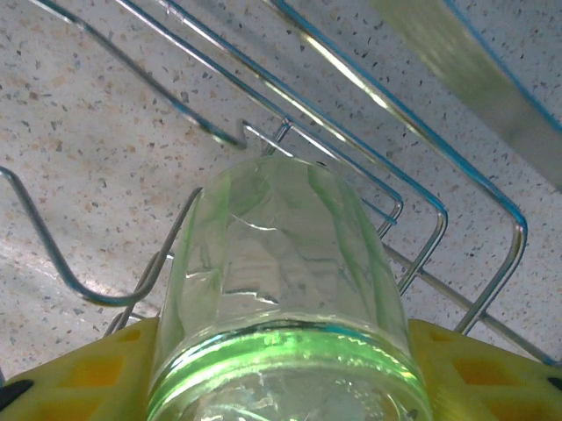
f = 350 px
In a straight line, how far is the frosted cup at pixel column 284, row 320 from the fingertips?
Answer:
about 4 cm
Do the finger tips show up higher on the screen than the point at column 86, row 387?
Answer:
yes
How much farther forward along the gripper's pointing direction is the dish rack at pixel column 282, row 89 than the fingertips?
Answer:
about 9 cm
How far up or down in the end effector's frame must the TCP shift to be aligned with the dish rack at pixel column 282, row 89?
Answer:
5 cm up
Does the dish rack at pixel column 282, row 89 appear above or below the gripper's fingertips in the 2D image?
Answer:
above
